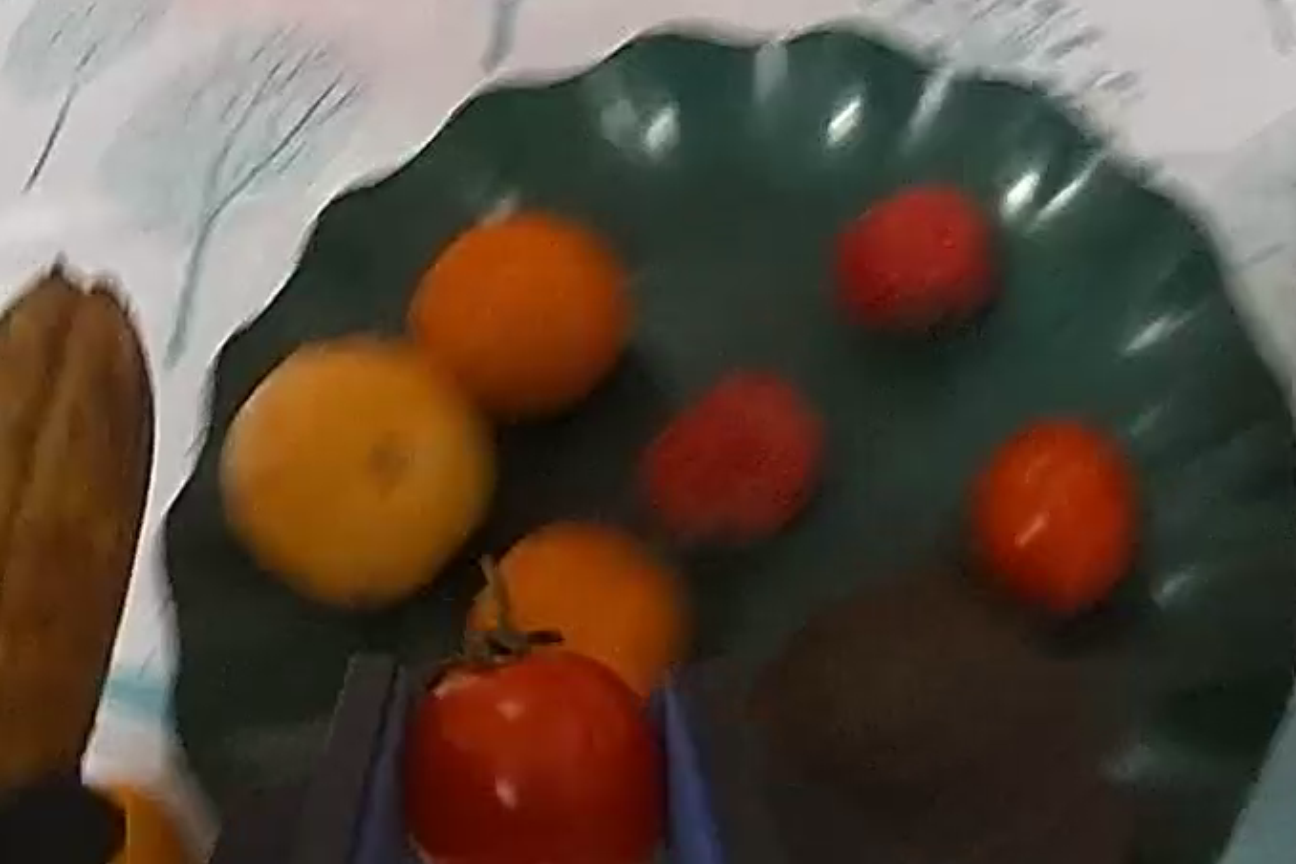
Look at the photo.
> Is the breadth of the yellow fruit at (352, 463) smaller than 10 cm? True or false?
True
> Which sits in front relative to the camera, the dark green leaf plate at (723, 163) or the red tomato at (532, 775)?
The red tomato
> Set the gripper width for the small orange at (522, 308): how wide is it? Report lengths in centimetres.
~4.3 cm
